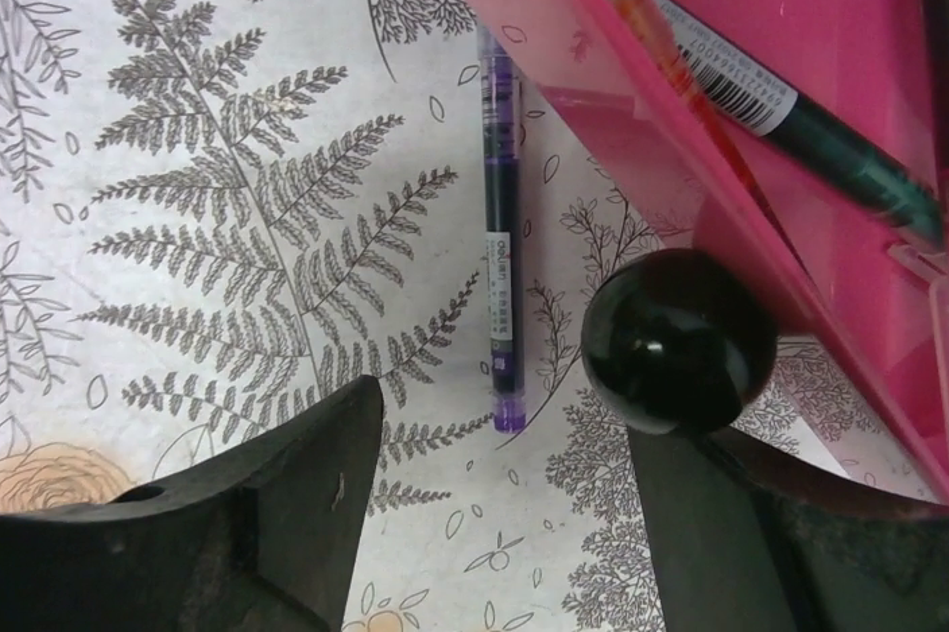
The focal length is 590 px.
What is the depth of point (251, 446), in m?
0.096
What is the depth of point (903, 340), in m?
0.114
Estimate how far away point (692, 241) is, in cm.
9.0
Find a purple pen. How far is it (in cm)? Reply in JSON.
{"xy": [498, 72], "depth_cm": 15.2}
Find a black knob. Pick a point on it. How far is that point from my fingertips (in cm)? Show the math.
Where the fingertips would meet: at (502, 387), depth ≈ 14.9 cm
Black knob: at (680, 332), depth ≈ 8.6 cm
Ahead = object depth - fingertip depth = 8.6 - 14.9 = -6.3 cm
Right of the fingertips ≈ 2.7 cm
Down from the fingertips ≈ -1.6 cm
Straight-line distance = √(ahead² + right² + down²) = √((-6.3)² + 2.7² + (-1.6)²) = 7.0 cm
